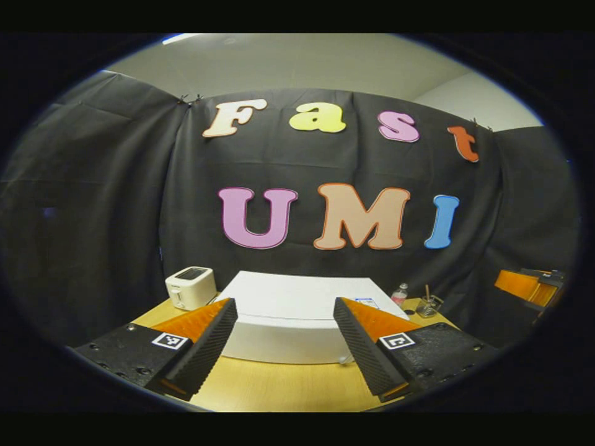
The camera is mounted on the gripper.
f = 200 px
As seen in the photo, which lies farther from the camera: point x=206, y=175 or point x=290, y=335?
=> point x=206, y=175
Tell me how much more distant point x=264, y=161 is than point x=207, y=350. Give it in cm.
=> 68.1 cm
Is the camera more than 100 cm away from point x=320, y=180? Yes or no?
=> no
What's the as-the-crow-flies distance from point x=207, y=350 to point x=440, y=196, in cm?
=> 96.4 cm
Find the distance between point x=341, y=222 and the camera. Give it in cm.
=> 74.0 cm
